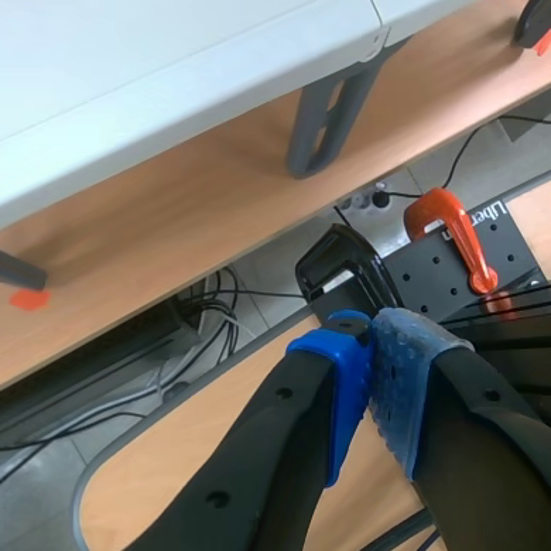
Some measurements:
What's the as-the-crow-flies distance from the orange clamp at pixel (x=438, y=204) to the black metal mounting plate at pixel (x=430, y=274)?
60mm
